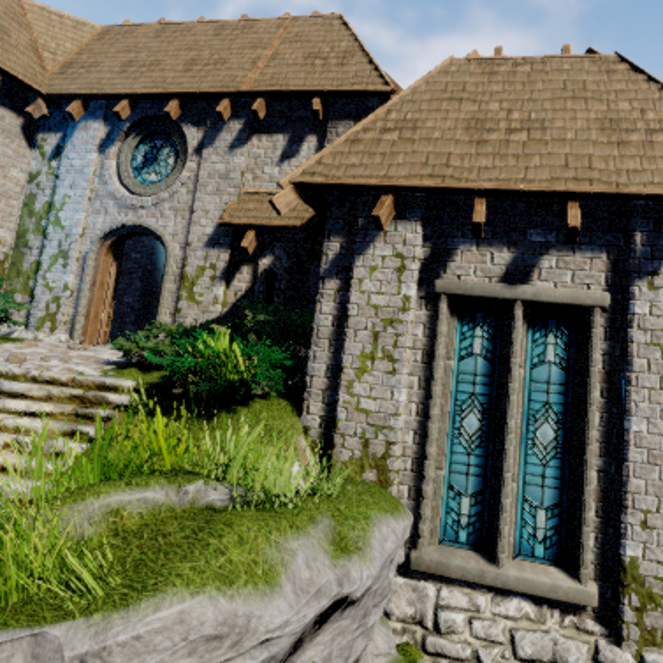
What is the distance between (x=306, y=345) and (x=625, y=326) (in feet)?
18.1

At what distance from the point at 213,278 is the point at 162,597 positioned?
29.8 ft

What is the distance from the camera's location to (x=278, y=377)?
8.38 meters

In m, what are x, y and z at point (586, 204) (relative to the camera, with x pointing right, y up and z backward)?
(3.63, 1.82, -7.64)

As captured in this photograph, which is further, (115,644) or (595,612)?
(595,612)

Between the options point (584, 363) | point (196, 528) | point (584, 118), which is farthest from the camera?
point (584, 118)

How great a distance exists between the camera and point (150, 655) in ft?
12.2

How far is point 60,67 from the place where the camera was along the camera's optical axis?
14509mm

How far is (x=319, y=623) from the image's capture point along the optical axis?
16.4ft

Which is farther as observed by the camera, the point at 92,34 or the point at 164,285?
the point at 92,34

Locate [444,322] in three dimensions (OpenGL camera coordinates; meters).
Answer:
(1.63, 0.17, -8.03)

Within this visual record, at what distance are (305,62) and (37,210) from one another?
7.55 m

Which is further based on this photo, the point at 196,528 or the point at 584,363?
the point at 584,363

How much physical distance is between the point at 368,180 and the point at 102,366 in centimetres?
600

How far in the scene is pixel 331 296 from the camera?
860 centimetres

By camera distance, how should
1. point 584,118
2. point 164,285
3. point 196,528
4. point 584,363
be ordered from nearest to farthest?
point 196,528
point 584,363
point 584,118
point 164,285

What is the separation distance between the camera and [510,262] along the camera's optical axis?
7.89 m

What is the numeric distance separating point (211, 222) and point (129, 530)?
28.7ft

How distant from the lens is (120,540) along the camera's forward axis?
4.59 meters

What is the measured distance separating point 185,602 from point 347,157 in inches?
258

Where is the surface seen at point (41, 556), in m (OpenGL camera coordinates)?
(-1.88, -1.43, -3.99)

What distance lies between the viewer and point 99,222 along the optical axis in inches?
528

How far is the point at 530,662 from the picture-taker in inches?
283
